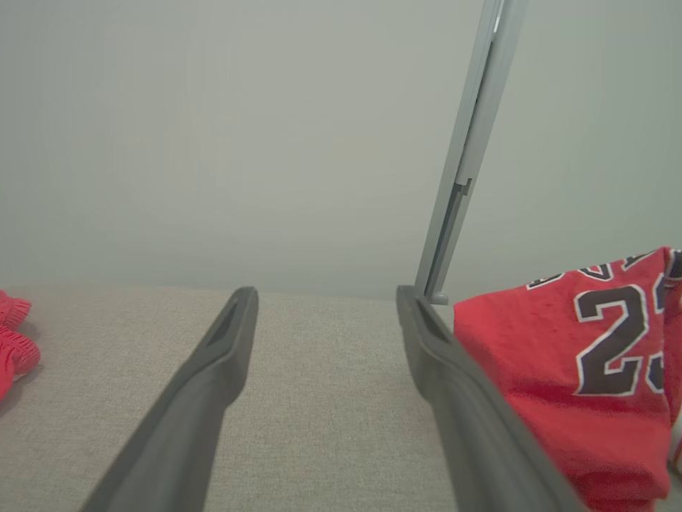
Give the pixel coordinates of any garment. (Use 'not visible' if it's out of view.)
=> (597,369)
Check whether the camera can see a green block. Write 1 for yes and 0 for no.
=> 0
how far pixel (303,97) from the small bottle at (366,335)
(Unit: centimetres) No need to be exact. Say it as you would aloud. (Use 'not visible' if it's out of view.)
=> not visible
